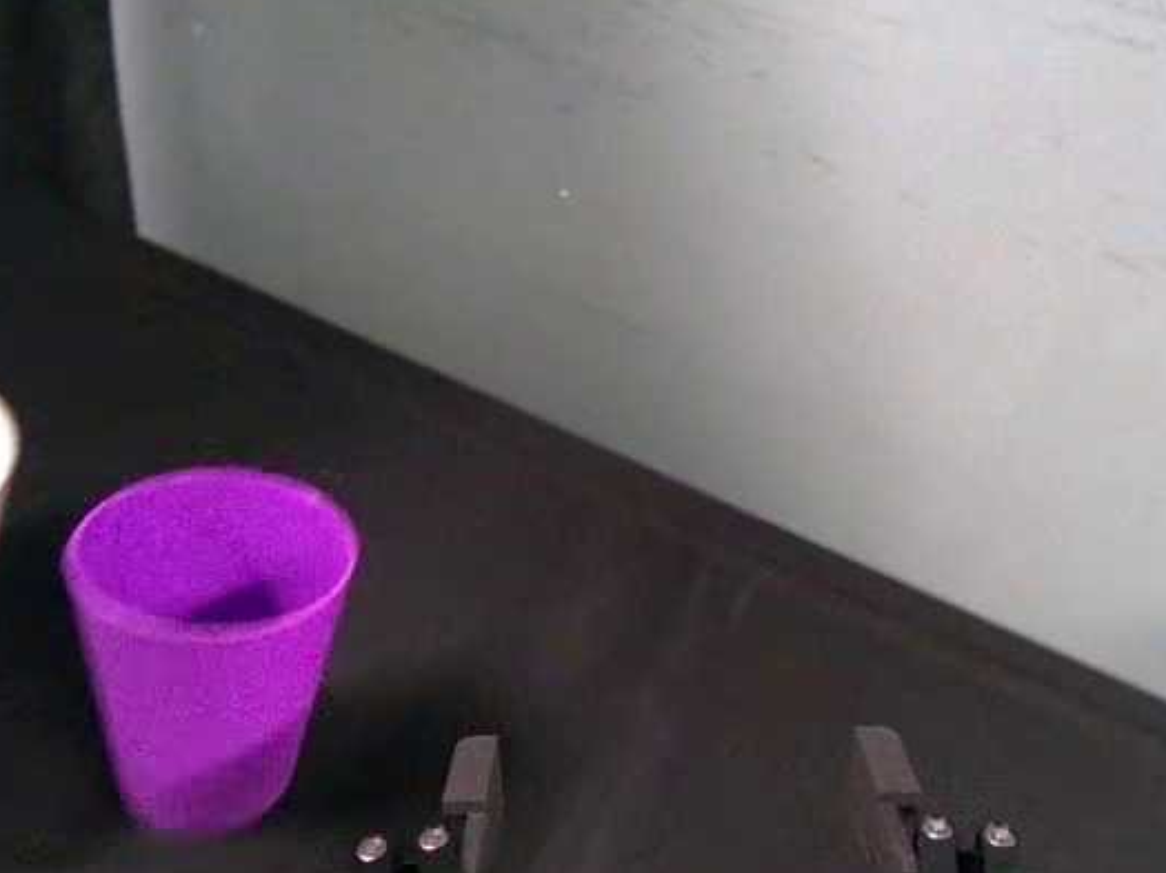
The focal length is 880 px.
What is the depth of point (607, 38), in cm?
67.7
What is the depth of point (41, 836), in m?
0.226
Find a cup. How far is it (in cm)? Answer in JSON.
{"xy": [207, 640], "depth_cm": 18.4}
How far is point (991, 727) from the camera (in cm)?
35.6
